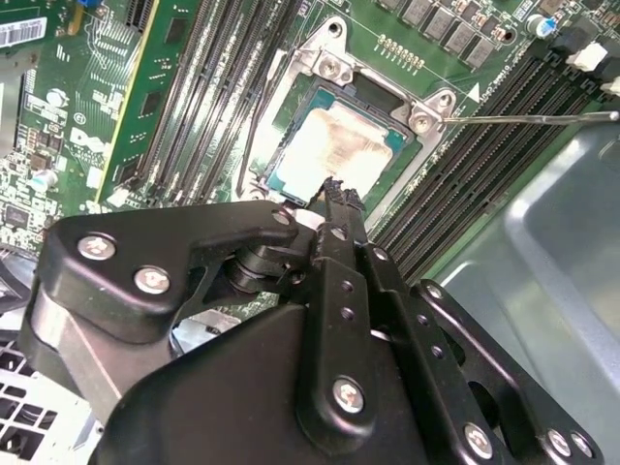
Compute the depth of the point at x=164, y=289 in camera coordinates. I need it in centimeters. 6.9 centimeters.
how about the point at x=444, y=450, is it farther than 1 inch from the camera Yep.
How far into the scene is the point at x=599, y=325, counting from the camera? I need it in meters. 0.134 meters.
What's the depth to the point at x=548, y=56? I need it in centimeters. 14.3 centimeters.
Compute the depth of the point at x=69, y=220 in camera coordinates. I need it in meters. 0.071 meters.
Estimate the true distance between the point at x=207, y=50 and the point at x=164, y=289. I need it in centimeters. 12.0 centimeters.
